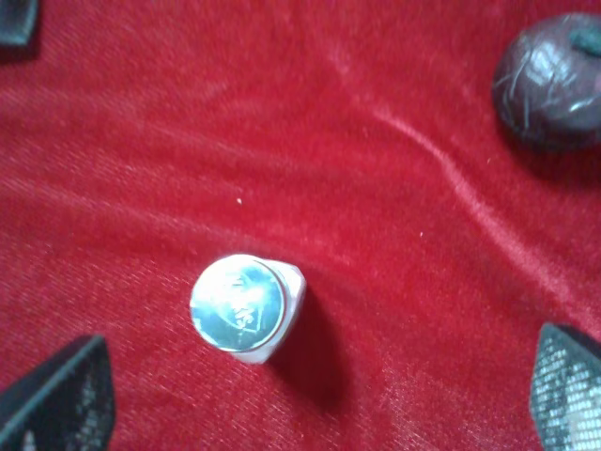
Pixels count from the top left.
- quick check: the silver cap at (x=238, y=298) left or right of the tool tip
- Left
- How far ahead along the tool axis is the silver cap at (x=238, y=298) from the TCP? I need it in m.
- Approximately 0.063m
